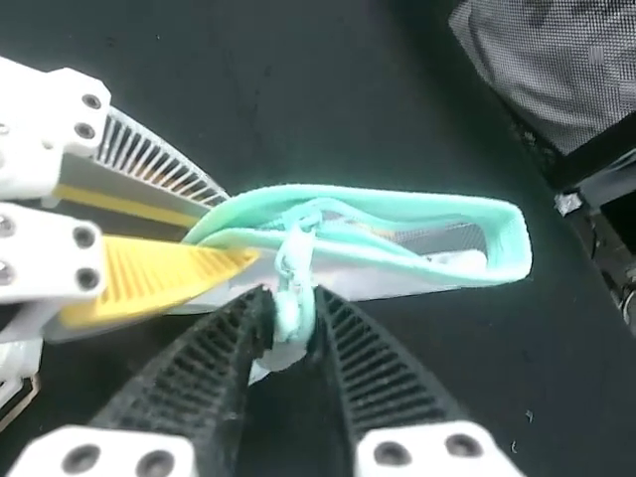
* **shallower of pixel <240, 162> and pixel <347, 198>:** pixel <347, 198>
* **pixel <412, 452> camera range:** 7 centimetres
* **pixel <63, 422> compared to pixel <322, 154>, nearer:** pixel <63, 422>
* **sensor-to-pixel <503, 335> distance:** 40 centimetres
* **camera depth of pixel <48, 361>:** 29 centimetres
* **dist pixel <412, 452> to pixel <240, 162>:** 33 centimetres
